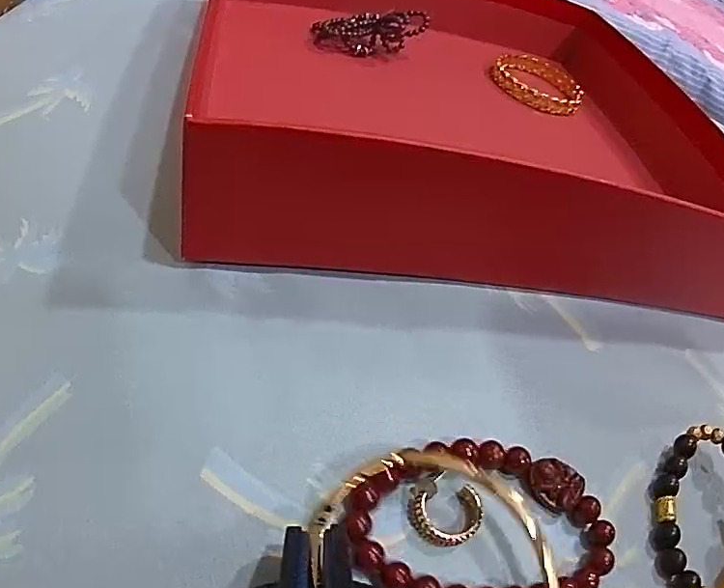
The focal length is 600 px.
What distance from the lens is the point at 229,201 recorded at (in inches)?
6.00

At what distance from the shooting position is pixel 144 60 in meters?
0.25

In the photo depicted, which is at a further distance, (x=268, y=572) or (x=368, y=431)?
(x=368, y=431)

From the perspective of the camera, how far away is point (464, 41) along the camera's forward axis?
1.167ft

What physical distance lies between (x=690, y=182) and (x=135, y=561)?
29.3 centimetres

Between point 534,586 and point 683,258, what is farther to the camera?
point 683,258

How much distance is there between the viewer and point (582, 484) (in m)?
0.15

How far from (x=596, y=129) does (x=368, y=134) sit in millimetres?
226

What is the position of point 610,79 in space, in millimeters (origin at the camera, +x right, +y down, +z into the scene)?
(155, -138, 334)

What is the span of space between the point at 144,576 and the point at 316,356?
0.07m

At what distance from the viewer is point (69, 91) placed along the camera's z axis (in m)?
0.23

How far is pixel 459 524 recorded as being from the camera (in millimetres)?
136

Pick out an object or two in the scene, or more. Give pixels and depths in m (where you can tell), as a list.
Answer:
- dark beaded chain [369, 30]
- gold chain bracelet [538, 86]
- thin gold bangle [551, 584]
- red box [470, 226]: 0.171 m

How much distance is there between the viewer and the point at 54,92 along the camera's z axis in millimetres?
222

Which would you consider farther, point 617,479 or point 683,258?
point 683,258

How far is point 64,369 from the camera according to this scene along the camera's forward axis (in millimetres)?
137

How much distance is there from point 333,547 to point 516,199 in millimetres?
107

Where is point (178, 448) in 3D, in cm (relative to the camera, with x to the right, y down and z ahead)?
(-4.3, 3.6, 13.1)
